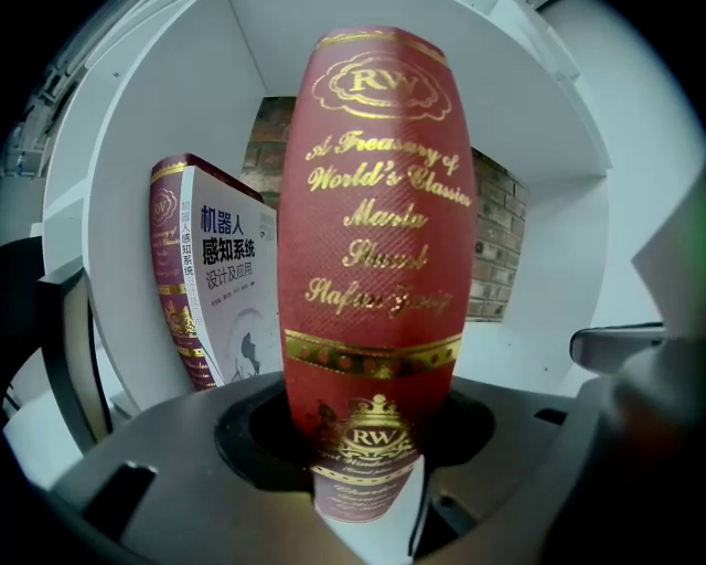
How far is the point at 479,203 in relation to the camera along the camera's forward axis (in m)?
0.38

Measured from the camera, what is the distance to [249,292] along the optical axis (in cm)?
17.8

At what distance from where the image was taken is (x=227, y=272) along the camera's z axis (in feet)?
0.44

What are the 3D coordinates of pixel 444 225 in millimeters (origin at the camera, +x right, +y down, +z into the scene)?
(27, -18, 46)

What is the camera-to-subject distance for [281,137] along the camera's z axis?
284mm

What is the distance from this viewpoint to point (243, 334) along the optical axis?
157mm

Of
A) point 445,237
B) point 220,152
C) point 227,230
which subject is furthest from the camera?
point 220,152

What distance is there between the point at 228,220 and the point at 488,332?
2.000 ft

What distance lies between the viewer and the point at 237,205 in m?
0.14

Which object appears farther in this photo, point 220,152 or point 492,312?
point 492,312

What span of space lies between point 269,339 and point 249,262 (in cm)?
11.7

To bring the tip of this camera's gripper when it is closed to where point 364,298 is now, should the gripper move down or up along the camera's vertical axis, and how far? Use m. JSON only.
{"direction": "up", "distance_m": 0.049}

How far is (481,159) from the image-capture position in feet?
1.13

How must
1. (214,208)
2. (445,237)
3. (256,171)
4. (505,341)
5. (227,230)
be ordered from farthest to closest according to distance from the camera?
(505,341) > (256,171) > (227,230) > (214,208) > (445,237)

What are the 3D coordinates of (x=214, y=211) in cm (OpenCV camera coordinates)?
(-11.7, -6.1, 10.9)

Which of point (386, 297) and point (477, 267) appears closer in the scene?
point (386, 297)

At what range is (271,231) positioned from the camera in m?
0.24

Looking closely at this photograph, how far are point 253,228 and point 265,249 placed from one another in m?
0.04

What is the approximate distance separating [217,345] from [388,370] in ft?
0.47

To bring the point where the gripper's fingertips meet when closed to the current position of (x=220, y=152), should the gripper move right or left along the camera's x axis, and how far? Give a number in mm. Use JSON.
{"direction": "left", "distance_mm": 195}

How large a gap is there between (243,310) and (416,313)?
18.1 cm

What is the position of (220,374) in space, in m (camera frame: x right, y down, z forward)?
(-0.114, 0.077, 0.108)

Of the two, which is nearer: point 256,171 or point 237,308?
point 237,308

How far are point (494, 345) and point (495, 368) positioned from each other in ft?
0.23

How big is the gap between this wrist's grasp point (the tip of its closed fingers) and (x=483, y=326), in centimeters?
47.1

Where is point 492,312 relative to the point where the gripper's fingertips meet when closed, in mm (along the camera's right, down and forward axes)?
(469, 47, 367)

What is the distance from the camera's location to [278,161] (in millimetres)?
299
